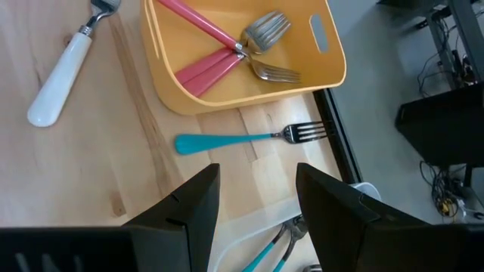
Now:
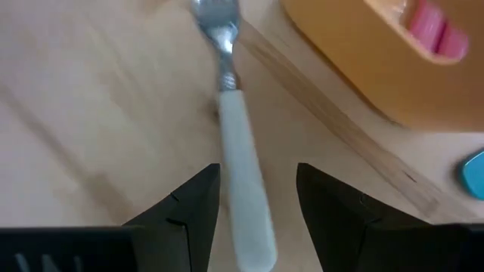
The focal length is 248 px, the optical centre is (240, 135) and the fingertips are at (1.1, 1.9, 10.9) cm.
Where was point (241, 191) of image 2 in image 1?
[57, 80]
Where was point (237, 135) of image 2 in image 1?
[73, 57]
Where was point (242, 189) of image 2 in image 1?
[58, 80]
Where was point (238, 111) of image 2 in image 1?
[81, 47]
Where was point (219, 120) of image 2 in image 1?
[67, 45]
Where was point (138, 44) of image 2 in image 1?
out of view
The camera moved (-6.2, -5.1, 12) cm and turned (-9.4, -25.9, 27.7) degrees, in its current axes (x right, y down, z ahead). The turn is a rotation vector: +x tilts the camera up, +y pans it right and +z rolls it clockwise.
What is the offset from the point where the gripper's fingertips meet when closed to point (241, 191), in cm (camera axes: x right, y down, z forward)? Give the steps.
In image 1: (57, 80)
Lens distortion: small
With the camera's turn undone = (57, 80) rotated by (9.4, 25.9, -27.7) degrees = (177, 105)
Parallax in y = 105 - 191 = -86 px
Pixels from centre = 105 - 135 = -30 px
Depth = (focal length * move down - pixels from centre * move ahead) / parallax = (248 * (-5.1) - (-30) * 12) / (-86) = (-1264.8 - (-360)) / (-86) = -904.8 / (-86) = 10.5 cm
Right of the camera = (x - centre x) * depth / focal length = (241 - 240) * 10.5 / 248 = 0.0 cm
Down from the camera = (y - centre y) * depth / focal length = (191 - 135) * 10.5 / 248 = 2.4 cm
Offset = (right, down, depth) - fingertips = (0.0, 2.4, 10.5) - (1.1, 1.9, 10.9) = (-1.1, 0.5, -0.4) cm
Between the fingers? yes
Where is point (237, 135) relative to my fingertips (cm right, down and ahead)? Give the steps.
In image 1: (73, 57)
Lens distortion: too large to triangulate
Estimated depth: about 11.9 cm
Right of the camera = (x - centre x) * depth / focal length = (237 - 240) * 11.9 / 248 = -0.1 cm
Down from the camera = (y - centre y) * depth / focal length = (135 - 135) * 11.9 / 248 = 0.0 cm
Offset = (right, down, depth) - fingertips = (-0.1, 0.0, 11.9) - (1.1, 1.9, 10.9) = (-1.2, -1.9, 1.0) cm
Between the fingers? no
